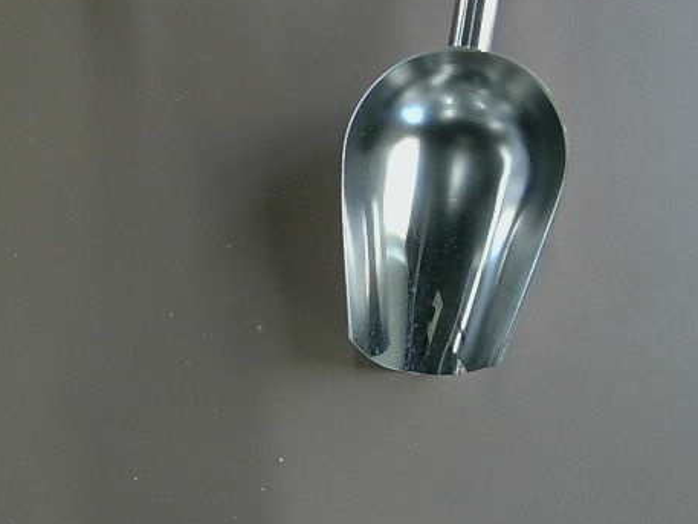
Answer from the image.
please estimate depth for the point at (281, 219)
Give it in inches. Digits only.
=> 13.5
In this picture, how far from the camera is the point at (20, 92), in inches? Digits only.
=> 13.7
If I'm looking through this camera, how far away is the point at (177, 213), in inches? Digits only.
=> 13.5
What's the distance from my viewpoint to the point at (477, 171), in inches? Digits only.
=> 12.5
How far is the point at (608, 520) from me, looking through this camera, in inches? Digits only.
=> 13.0
How far back from the lens is the point at (228, 135), in inches? Digits only.
=> 13.6
Camera-to-point at (9, 97) range, in inches? Digits only.
=> 13.7
